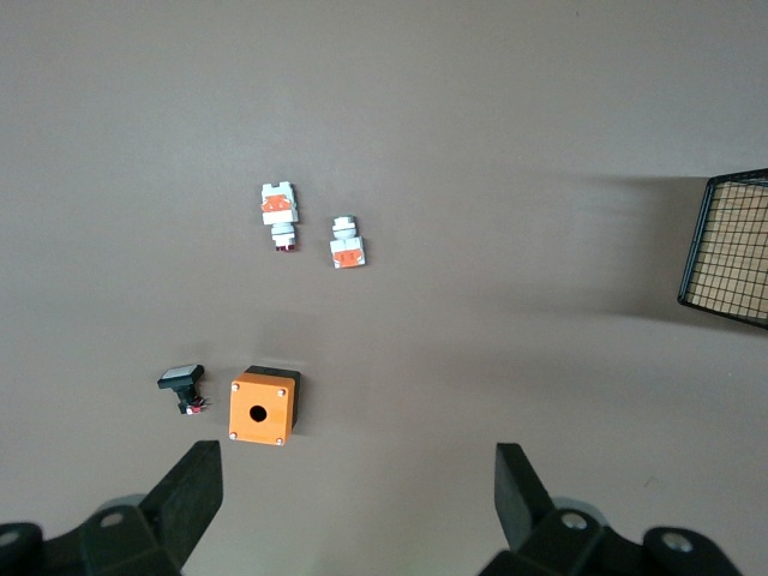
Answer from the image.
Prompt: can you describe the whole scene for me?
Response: two white and orange parts lie on a smooth grey surface, with a small black part and an orange box with a round hole below them. a black wire basket with a tan inside is partly in view on the right. the dark fingers of a gripper come in from the bottom corners.

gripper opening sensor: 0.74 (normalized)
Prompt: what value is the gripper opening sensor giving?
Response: it's reading 0.74, normalized.

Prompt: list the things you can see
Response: two white and orange parts, a small black part with a grey top, an orange and black box, a black wire basket and two black gripper fingers.

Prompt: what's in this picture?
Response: a gripper is held over a plain grey surface with a few small parts, an orange box and part of a black wire basket on it.

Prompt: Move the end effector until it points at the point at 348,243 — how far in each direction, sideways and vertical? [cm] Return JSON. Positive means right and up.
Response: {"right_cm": -3.8, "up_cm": 8.8}

